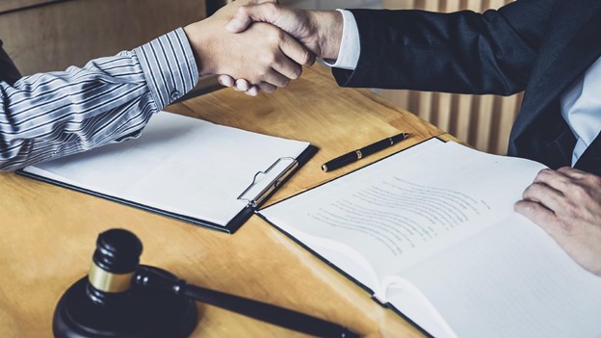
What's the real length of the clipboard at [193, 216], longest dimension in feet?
roughly 1.3 ft
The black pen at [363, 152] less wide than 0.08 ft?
yes
